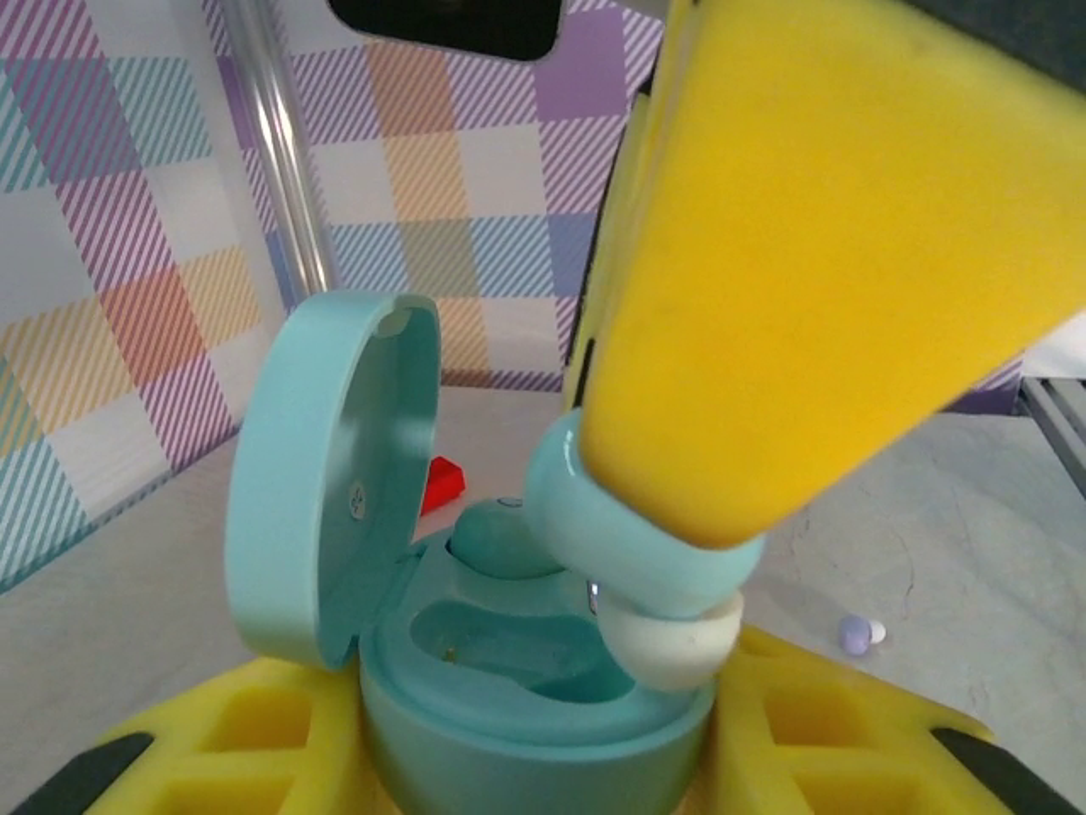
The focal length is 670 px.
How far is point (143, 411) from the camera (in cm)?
60.1
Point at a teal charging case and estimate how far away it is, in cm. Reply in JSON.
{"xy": [499, 703], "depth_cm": 5.8}
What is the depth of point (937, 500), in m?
0.455
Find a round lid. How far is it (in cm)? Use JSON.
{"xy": [296, 491], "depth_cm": 5.4}
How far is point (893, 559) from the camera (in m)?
0.407
